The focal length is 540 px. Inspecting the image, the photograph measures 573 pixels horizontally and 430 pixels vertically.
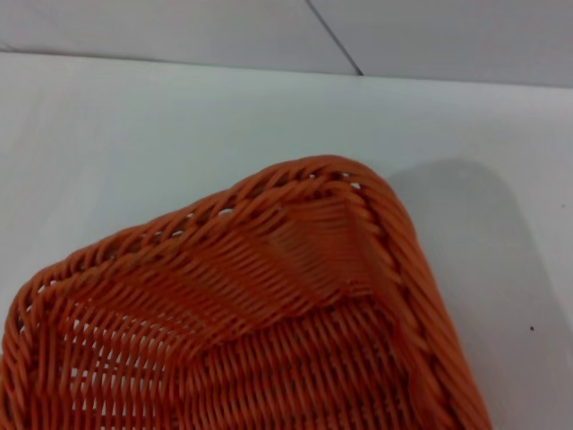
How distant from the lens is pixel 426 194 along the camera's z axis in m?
0.298

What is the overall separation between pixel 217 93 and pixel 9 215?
0.687 ft

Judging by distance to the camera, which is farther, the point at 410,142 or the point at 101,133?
the point at 101,133

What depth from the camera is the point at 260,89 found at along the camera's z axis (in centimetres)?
36.1

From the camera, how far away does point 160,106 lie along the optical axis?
1.306ft

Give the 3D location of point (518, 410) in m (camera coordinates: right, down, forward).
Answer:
(0.101, 0.087, 0.246)

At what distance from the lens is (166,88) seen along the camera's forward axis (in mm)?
401

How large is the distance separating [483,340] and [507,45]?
14.1 centimetres

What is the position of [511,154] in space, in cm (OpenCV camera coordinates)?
(11.4, -3.2, 28.5)

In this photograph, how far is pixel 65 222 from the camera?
407 millimetres

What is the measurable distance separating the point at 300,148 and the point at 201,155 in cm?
7.2

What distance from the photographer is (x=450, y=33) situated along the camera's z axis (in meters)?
0.261

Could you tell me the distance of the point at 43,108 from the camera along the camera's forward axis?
466mm

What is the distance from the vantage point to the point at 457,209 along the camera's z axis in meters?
0.288

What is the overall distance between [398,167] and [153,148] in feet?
0.588

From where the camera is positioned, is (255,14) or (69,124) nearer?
(255,14)

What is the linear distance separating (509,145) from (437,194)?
1.75 inches

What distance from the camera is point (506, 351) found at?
0.258m

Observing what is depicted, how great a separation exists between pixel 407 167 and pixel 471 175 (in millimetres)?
35

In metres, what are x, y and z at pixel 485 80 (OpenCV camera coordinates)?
(0.105, -0.074, 0.296)
